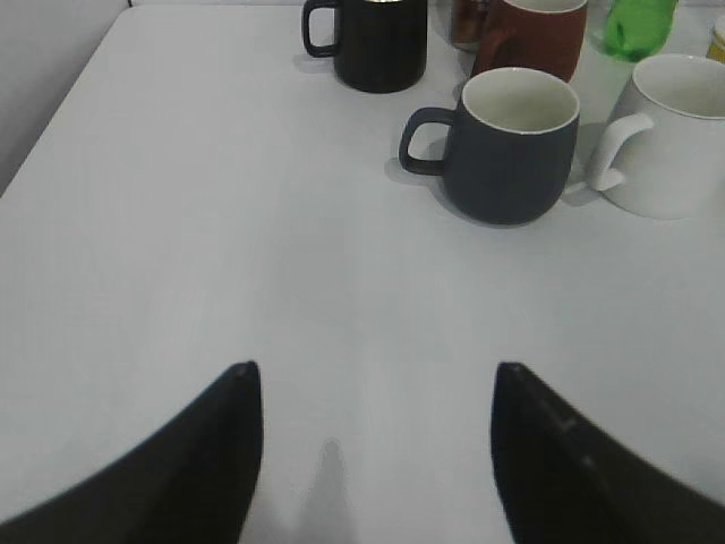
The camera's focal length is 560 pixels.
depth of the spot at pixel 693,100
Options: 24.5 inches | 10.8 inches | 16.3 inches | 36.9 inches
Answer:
16.3 inches
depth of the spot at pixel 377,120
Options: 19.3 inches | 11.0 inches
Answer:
19.3 inches
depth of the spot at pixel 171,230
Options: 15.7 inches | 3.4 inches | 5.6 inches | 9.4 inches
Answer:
15.7 inches
